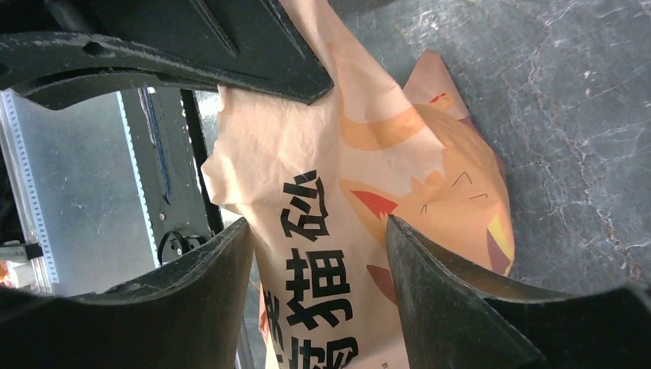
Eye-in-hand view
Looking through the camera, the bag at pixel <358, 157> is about 14.3 centimeters away.
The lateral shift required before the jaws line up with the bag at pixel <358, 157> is 1.7 centimeters right.
